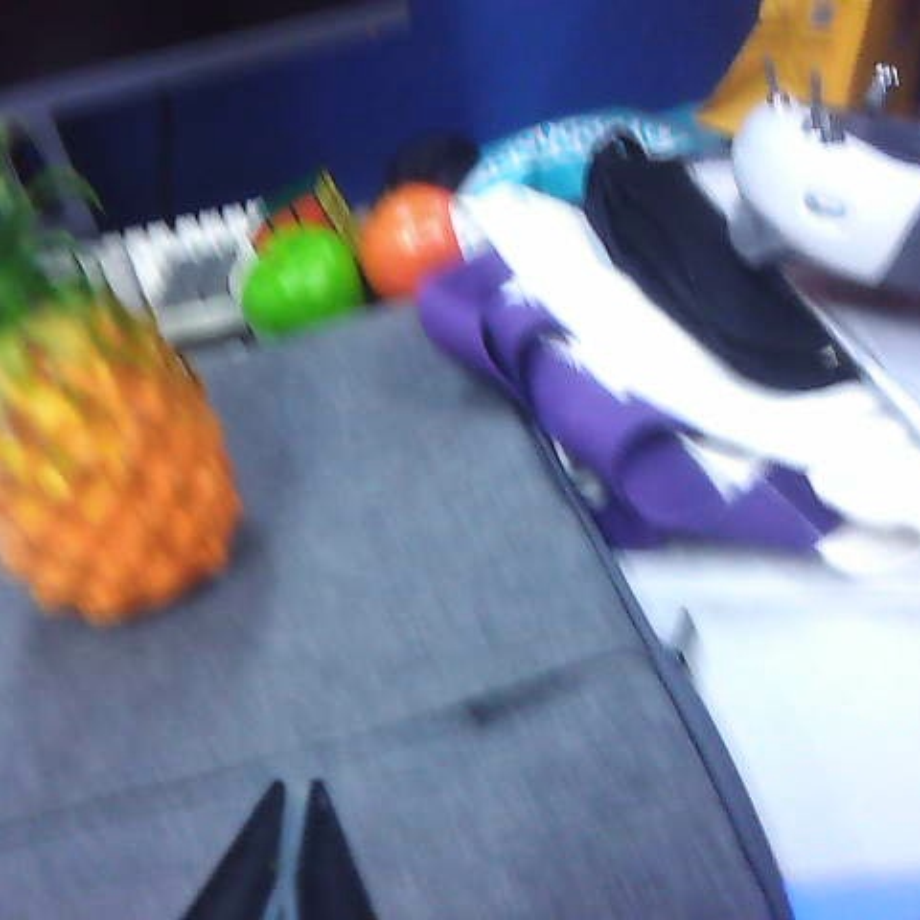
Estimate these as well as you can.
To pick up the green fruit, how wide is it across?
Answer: 2.8in.
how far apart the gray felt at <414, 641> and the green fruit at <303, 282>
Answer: 11.2in.
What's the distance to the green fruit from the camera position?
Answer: 20.6in.
